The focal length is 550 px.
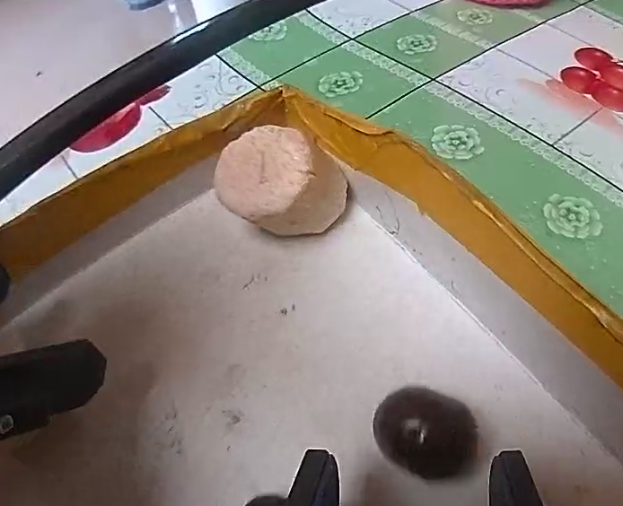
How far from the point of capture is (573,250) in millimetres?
178

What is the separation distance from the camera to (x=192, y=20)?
1.931 m

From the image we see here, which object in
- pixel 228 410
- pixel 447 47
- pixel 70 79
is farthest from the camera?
pixel 70 79

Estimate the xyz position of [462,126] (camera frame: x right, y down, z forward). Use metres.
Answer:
(0.062, -0.055, 0.224)

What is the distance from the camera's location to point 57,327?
0.186 m

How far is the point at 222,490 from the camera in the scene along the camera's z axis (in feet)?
0.470

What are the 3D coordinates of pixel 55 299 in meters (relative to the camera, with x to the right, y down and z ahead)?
(-0.098, 0.015, 0.194)

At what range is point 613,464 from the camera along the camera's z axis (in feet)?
0.419

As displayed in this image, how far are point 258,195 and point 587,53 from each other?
0.202 meters

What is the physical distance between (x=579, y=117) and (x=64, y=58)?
85.02 inches

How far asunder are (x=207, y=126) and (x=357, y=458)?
127 millimetres

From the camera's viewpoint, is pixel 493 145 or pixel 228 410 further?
pixel 493 145

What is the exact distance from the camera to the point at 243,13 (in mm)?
295

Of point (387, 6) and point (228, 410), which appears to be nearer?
point (228, 410)

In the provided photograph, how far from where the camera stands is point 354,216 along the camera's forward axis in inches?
7.67

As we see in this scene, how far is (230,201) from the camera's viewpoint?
0.181m

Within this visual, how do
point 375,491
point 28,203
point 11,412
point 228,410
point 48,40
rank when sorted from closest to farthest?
point 11,412 → point 375,491 → point 228,410 → point 28,203 → point 48,40

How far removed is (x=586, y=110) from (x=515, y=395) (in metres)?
0.150

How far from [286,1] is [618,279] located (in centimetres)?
24.0

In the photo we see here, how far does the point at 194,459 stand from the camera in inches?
5.91

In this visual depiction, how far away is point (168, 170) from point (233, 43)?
124mm

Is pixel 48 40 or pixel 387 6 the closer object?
pixel 387 6

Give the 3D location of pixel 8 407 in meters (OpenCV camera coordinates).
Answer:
(-0.069, 0.031, 0.107)
